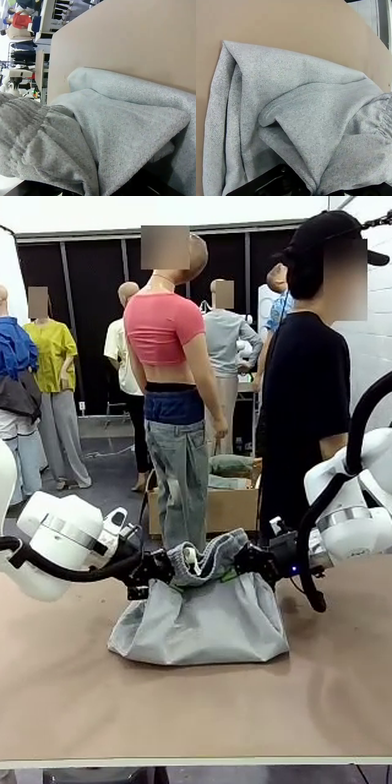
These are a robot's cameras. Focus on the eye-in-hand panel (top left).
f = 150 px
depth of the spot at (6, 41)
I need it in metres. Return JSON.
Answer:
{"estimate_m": 3.577}
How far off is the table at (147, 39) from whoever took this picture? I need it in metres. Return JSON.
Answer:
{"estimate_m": 0.153}
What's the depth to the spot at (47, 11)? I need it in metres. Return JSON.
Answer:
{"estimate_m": 1.428}
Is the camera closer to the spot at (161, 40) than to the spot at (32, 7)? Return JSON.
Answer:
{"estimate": true}
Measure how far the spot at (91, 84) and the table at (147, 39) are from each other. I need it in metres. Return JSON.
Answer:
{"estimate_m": 0.110}
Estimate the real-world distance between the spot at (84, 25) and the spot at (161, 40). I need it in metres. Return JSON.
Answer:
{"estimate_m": 0.232}
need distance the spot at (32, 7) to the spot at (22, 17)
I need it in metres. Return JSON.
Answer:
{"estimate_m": 0.347}
